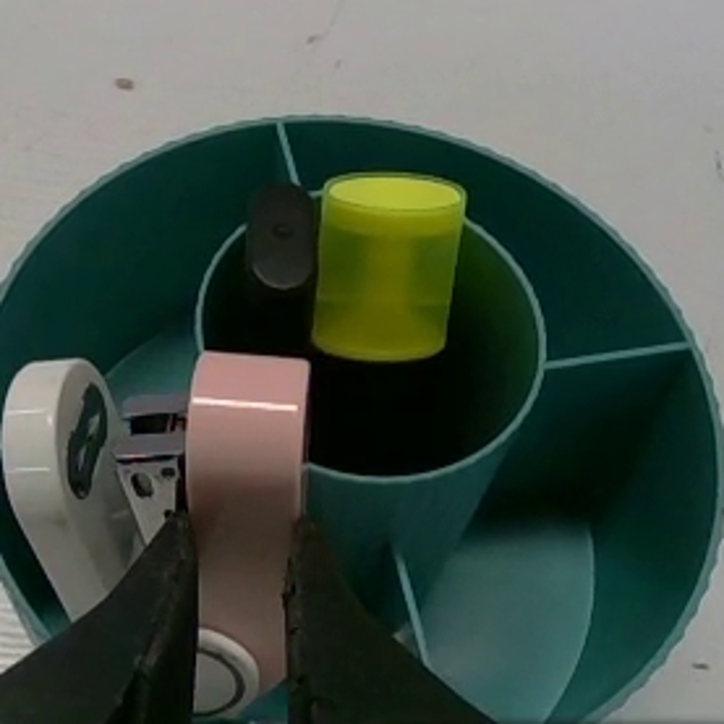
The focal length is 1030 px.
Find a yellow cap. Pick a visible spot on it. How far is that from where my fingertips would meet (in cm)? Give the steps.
Where the fingertips would meet: at (244, 542), depth ~ 14.9 cm
Yellow cap: at (388, 241), depth ~ 17.9 cm
Forward = object depth - fingertip depth = 17.9 - 14.9 = 3.0 cm
Right of the fingertips ~ 2.4 cm
Down from the fingertips ~ -4.9 cm
Distance = sqrt(forward**2 + right**2 + down**2) = sqrt(3.0**2 + 2.4**2 + (-4.9)**2) = 6.2 cm
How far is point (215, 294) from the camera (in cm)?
17.9
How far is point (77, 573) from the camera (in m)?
0.154
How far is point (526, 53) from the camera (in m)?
0.389
